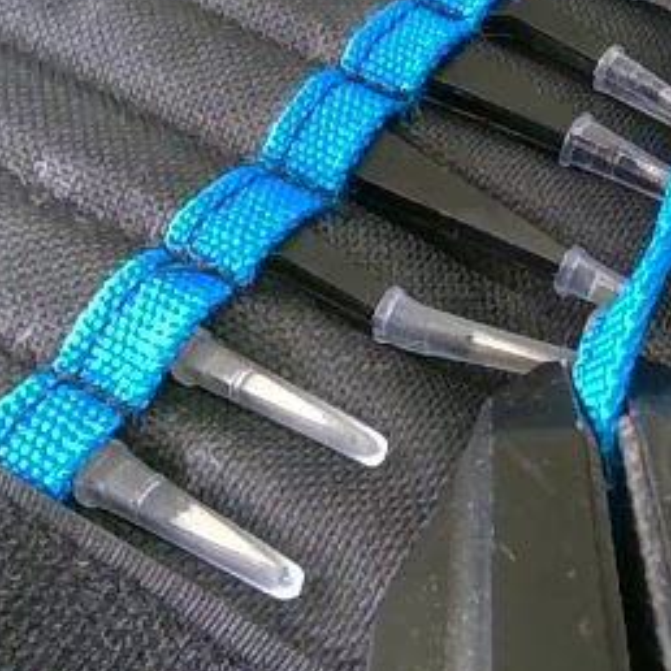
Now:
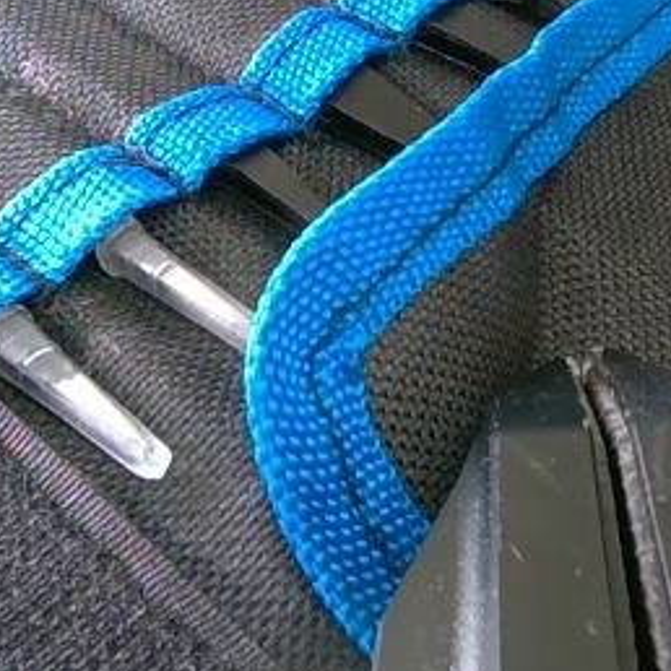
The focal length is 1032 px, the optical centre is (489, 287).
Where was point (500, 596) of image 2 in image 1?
on the gripper
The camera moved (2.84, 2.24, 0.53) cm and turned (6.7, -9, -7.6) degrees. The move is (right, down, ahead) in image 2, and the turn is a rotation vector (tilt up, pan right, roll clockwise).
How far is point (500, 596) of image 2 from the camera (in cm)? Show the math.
Match in image 1: it moves with the camera, so can't triangulate
Depth ≈ 6.1 cm
